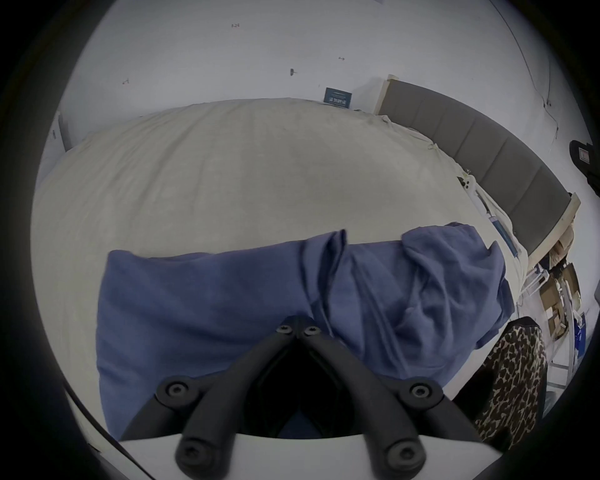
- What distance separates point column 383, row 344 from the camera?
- 10.8 centimeters
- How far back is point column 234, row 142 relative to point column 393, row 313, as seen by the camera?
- 14.9 centimeters
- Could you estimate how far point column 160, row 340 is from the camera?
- 8.5 centimeters
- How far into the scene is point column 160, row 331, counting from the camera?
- 8.8 centimeters
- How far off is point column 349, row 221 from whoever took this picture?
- 19.7 centimeters
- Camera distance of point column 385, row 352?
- 10.5 centimeters
